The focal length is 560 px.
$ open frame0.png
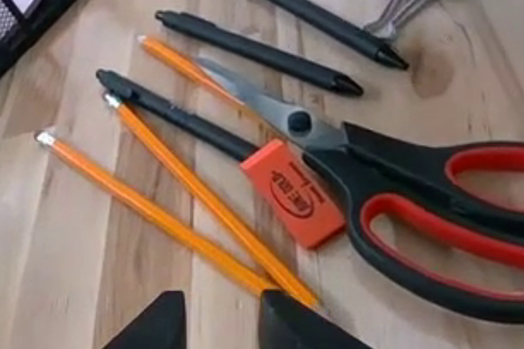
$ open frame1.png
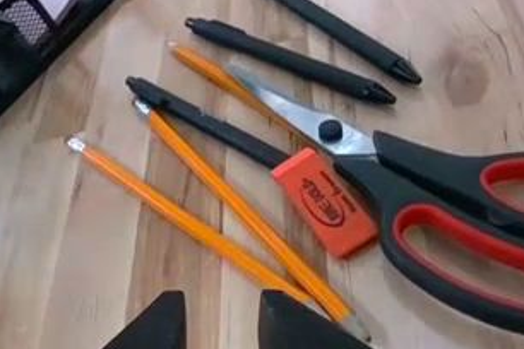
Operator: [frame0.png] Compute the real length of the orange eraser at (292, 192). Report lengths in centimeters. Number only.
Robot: 4.8
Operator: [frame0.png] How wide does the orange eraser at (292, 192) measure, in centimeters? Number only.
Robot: 1.9
